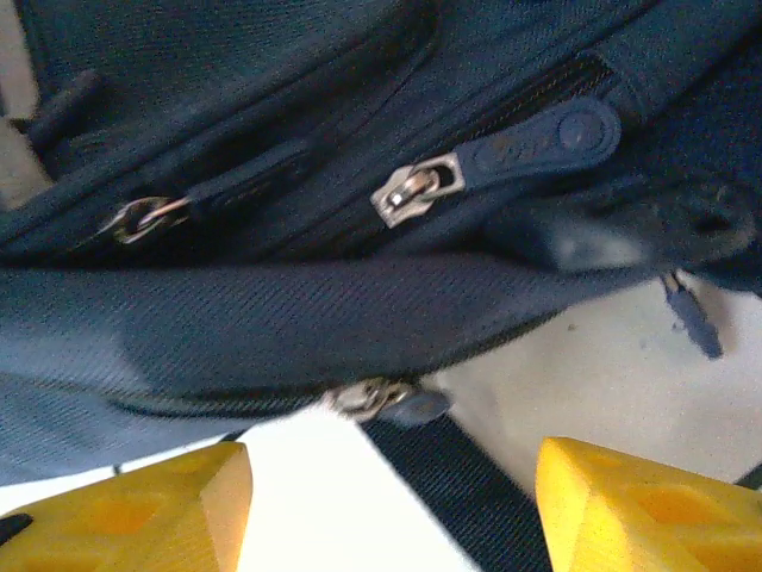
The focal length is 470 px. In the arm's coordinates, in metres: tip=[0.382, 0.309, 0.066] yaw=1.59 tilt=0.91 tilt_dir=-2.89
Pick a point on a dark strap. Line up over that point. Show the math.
Dark strap: pixel (457, 495)
Where the gripper would land: (440, 474)
Gap right in the image ~ 0.005 m
Gap up in the image ~ -0.005 m
Image right, in the arm's axes = (cos(yaw), sin(yaw)) = (cos(1.59), sin(1.59)) = (-0.019, 1.000)
Image up, in the arm's axes = (-sin(yaw), cos(yaw)) = (-1.000, -0.019)
Move = gap right * image right + gap up * image up = 0.005 * (-0.019, 1.000) + (-0.005) * (-1.000, -0.019) = (0.005, 0.005) m
Goal = tip + move = (0.382, 0.309) + (0.005, 0.005) = (0.387, 0.314) m
Distance to move = sqrt(0.005**2 + 0.005**2) = 0.007 m
Lined up already (within 0.02 m)? 0.007 < 0.02, so yes
